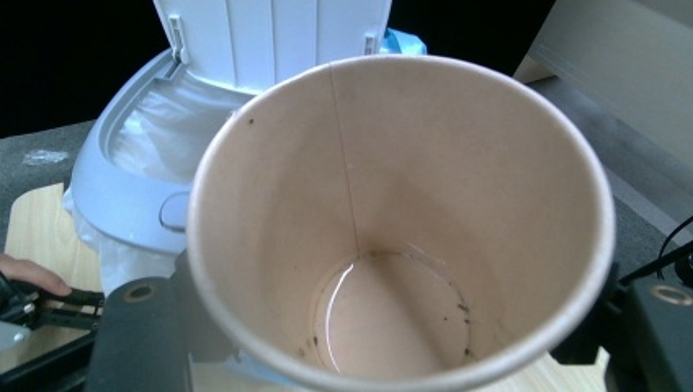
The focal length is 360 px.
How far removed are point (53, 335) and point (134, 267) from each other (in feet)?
0.950

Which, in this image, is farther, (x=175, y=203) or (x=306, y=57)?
(x=306, y=57)

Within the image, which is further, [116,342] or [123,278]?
[123,278]

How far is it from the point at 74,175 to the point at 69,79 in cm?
130.3

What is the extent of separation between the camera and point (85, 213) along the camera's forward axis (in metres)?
0.180

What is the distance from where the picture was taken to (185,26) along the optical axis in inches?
10.35

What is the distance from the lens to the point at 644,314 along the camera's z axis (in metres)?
0.059

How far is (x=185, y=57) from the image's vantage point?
0.273 m

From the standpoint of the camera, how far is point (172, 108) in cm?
27.4

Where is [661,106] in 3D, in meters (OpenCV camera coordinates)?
(1.094, -0.311, 1.218)

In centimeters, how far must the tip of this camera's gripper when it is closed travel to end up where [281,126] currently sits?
4.2

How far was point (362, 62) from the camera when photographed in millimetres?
111

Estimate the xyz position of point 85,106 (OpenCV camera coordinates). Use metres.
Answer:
(-0.935, -0.324, 1.269)

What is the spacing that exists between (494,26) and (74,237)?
3.973 ft

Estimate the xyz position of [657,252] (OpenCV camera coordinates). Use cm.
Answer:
(111.6, 19.9, 125.5)

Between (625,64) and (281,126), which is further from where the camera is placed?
(625,64)

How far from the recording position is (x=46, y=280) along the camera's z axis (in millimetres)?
313

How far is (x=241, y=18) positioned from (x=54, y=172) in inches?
59.12

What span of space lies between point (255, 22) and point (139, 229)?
170 mm

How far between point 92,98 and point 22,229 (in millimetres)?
1015

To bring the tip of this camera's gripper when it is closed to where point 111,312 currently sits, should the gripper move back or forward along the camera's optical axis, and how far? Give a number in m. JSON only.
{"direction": "back", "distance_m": 0.054}

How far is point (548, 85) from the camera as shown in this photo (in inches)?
73.15

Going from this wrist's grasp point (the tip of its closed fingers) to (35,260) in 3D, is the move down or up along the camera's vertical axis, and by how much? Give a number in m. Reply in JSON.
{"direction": "down", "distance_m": 0.070}

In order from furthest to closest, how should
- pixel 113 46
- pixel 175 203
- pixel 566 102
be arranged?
pixel 566 102, pixel 113 46, pixel 175 203

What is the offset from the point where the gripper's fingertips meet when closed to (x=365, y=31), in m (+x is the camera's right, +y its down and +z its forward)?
(0.005, -0.126, 0.139)

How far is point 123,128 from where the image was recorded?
235 millimetres

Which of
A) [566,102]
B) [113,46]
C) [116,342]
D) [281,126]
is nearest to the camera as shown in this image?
[116,342]
